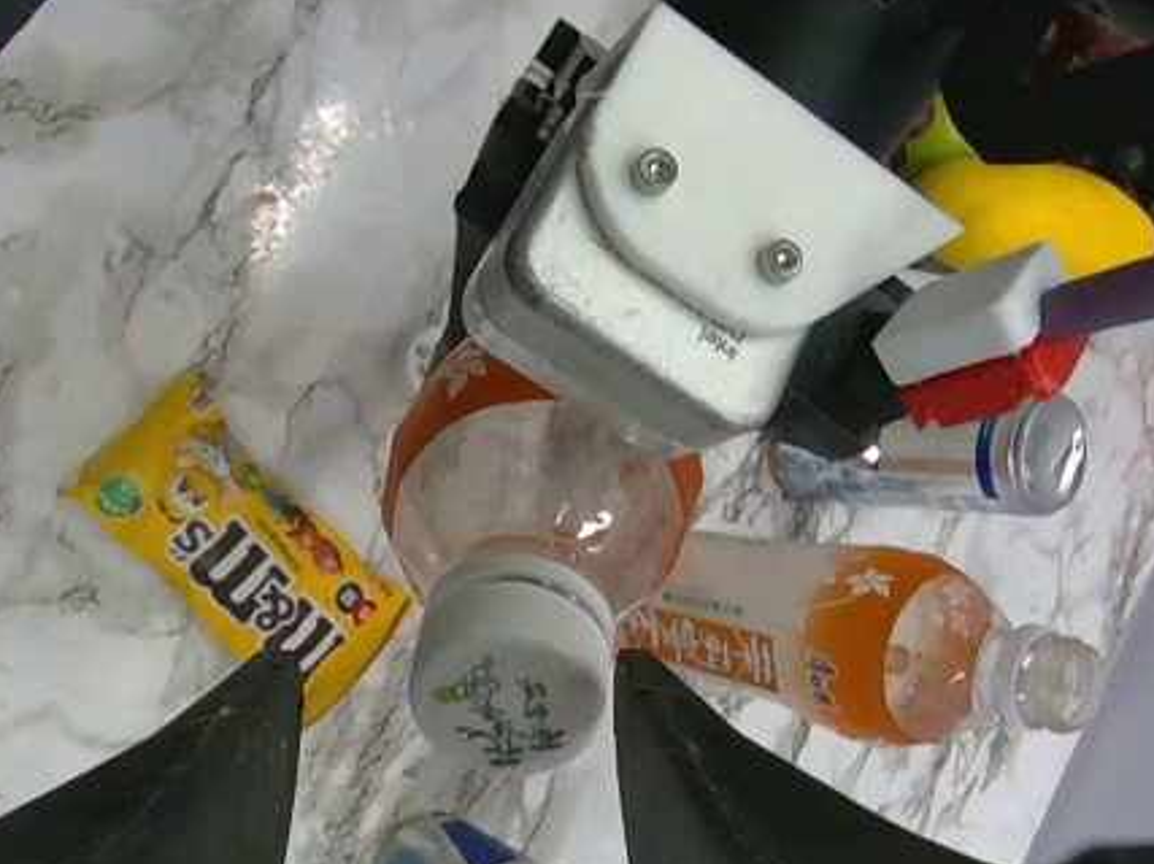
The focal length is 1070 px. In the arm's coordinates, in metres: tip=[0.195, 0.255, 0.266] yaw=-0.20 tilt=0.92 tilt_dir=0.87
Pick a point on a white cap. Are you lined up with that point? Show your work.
White cap: pixel (517, 660)
Going straight down, the gripper lands at: (440, 672)
Gap right in the image ~ 0.009 m
Gap up in the image ~ 0.002 m
Image right, in the arm's axes = (cos(yaw), sin(yaw)) = (cos(-0.20), sin(-0.20)) = (0.980, -0.199)
Image up, in the arm's axes = (-sin(yaw), cos(yaw)) = (0.199, 0.980)
Move = gap right * image right + gap up * image up = 0.009 * (0.980, -0.199) + 0.002 * (0.199, 0.980) = (0.009, 0.000) m
Goal = tip + move = (0.195, 0.255) + (0.009, 0.000) = (0.204, 0.255) m
Length of the move = sqrt(0.009**2 + 0.000**2) = 0.009 m
Lined up (within 0.02 m)? 0.009 < 0.02, so yes
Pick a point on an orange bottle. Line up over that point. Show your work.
Orange bottle: pixel (876, 641)
Going straight down, the gripper lands at: (440, 672)
Gap right in the image ~ 0.191 m
Gap up in the image ~ -0.030 m, ignoring height (the point only appears above the landing spot because of the viewpoint)
Image right, in the arm's axes = (cos(yaw), sin(yaw)) = (cos(-0.20), sin(-0.20)) = (0.980, -0.199)
Image up, in the arm's axes = (-sin(yaw), cos(yaw)) = (0.199, 0.980)
Move = gap right * image right + gap up * image up = 0.191 * (0.980, -0.199) + (-0.030) * (0.199, 0.980) = (0.181, -0.067) m
Goal = tip + move = (0.195, 0.255) + (0.181, -0.067) = (0.376, 0.188) m
Length of the move = sqrt(0.181**2 + (-0.067)**2) = 0.193 m
Lined up before moving (within 0.02 m)? 0.193 >= 0.02, so no
